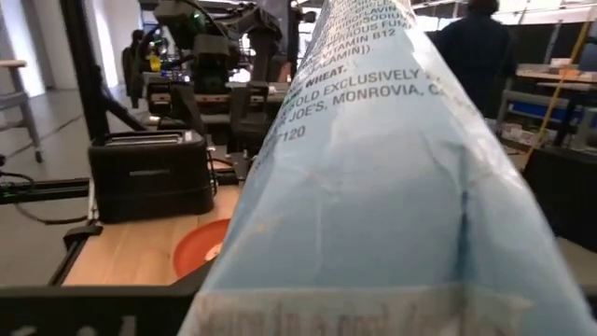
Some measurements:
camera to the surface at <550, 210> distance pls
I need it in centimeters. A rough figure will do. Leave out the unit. 207
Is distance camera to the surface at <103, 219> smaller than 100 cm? yep
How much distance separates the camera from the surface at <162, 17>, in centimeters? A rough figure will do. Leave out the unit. 44
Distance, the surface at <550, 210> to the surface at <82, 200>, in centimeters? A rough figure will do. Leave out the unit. 265
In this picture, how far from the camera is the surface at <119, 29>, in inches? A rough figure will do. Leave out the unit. 172
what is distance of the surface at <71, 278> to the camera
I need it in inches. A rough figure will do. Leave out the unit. 18
